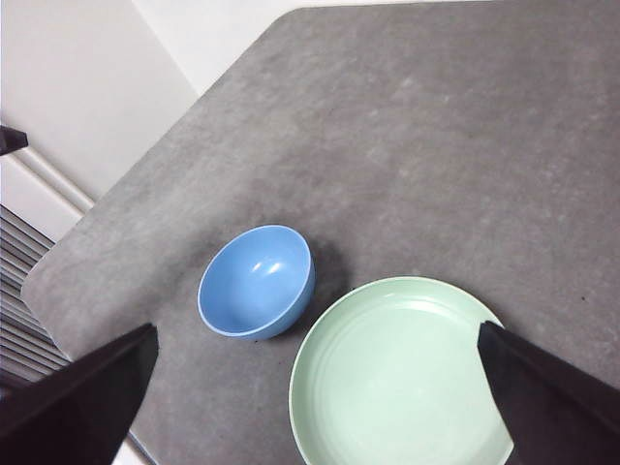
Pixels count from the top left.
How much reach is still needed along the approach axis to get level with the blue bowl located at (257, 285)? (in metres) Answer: around 0.353 metres
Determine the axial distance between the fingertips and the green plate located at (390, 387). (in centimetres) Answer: around 20.9 centimetres
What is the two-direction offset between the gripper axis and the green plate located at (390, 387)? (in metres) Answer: right 0.065 metres, down 0.199 metres
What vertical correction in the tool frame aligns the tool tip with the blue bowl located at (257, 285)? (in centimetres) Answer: down 17.4 centimetres
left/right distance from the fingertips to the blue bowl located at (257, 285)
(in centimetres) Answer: left 7.2 centimetres
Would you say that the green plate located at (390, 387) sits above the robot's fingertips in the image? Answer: no
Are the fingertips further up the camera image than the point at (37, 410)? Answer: yes
